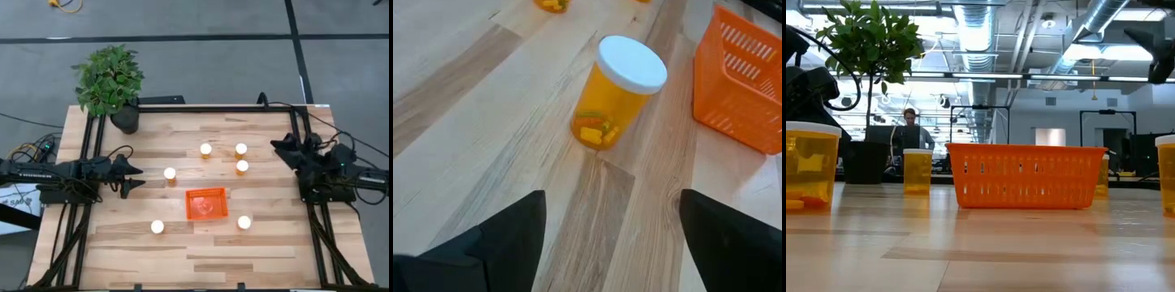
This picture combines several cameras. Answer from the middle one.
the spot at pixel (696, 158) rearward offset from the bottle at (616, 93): 7 cm.
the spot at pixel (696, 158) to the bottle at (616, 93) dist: 11 cm.
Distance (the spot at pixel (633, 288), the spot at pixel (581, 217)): 5 cm.
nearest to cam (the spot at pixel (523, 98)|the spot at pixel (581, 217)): The spot at pixel (581, 217).
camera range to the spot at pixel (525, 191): 17 cm.
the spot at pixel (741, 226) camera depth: 7 cm.
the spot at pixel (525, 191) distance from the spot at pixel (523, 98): 8 cm.
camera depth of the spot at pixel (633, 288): 16 cm.
